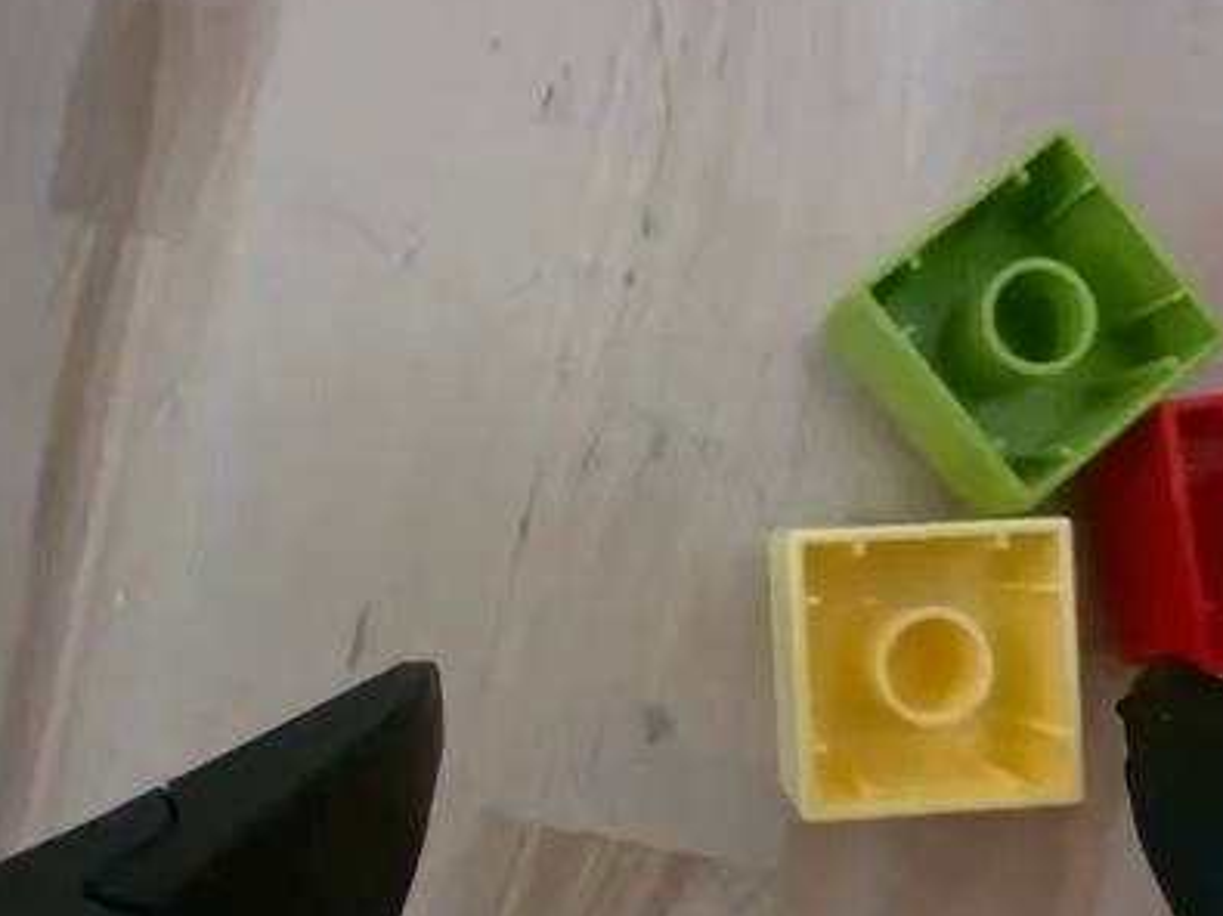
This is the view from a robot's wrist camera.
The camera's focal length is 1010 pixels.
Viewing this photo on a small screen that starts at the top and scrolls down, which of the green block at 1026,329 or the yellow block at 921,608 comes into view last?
the yellow block

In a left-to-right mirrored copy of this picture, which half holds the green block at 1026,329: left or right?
left

